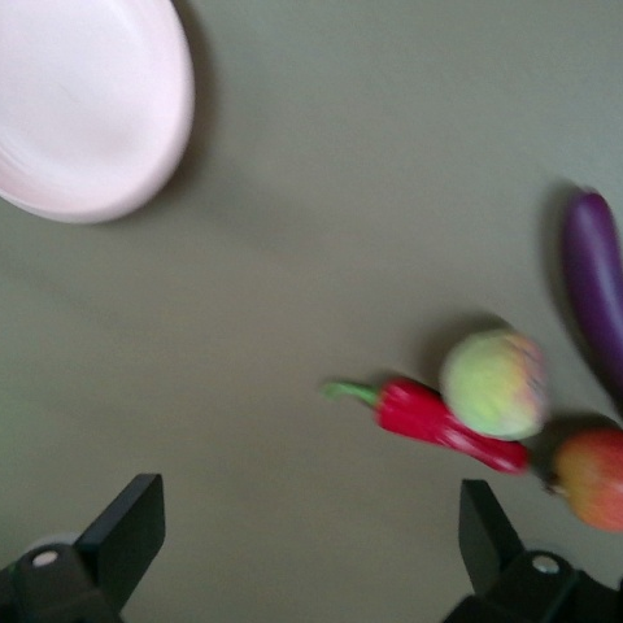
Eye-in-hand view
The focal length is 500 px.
Prompt: what correction lines the end effector up with the eggplant? horizontal and vertical
Response: 19.4 cm right, then 4.5 cm up

Prompt: what correction lines the end effector up with the pink plate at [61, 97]? horizontal and vertical
Response: 19.3 cm left, then 20.2 cm up

Prompt: How far from the tips of my gripper is the red fruit?
Response: 29.6 cm

Prompt: Tell the distance of the fingers tips to the red chili pepper.
Response: 23.7 cm

Prompt: how far do I still have to push forward to be even with the pink plate
Response: 21.2 cm

